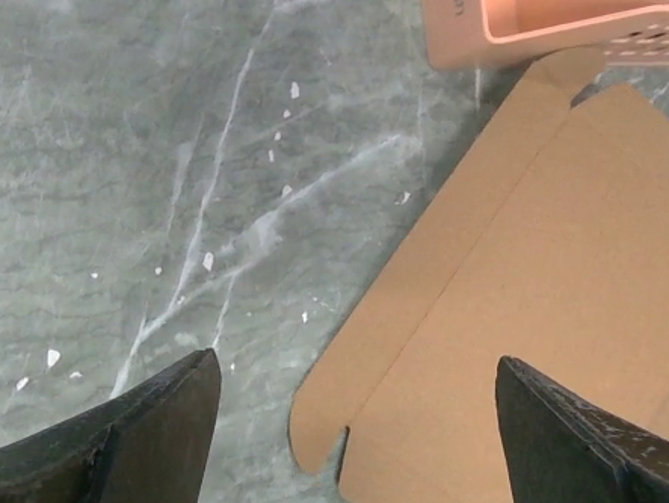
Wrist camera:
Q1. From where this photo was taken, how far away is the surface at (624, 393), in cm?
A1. Roughly 28.7 centimeters.

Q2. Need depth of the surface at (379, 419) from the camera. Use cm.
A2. Around 26.7 centimeters.

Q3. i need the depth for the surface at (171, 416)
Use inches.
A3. Roughly 4.5 inches from the viewpoint.

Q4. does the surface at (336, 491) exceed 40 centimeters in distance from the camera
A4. Nope.

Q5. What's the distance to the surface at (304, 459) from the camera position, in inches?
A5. Estimated at 10.2 inches.

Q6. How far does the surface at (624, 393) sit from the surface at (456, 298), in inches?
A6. Straight line: 4.0 inches.

